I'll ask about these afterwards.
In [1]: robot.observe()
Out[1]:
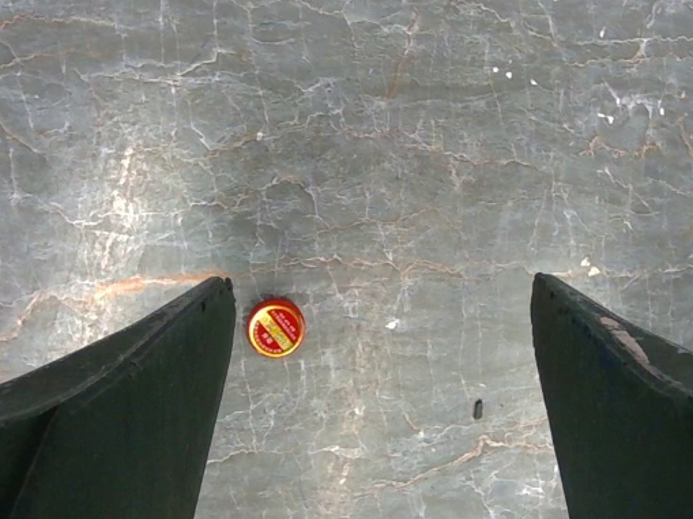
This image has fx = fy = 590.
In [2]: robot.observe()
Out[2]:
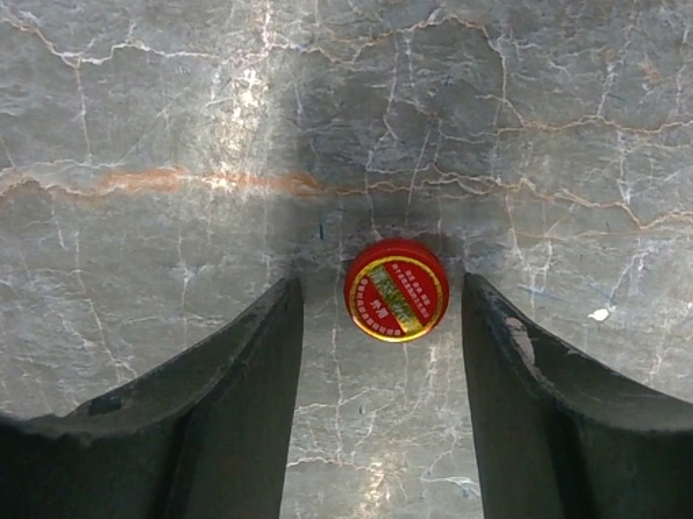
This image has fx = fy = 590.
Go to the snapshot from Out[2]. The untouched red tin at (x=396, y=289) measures 2.5 cm across.
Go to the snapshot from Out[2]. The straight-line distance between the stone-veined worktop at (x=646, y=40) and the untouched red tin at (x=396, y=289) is 8.1 cm.
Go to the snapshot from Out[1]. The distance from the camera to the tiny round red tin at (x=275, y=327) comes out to 25.8 cm.
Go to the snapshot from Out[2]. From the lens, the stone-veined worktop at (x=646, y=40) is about 13.2 cm away.
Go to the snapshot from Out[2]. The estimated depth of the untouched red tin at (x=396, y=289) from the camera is 14.2 cm.
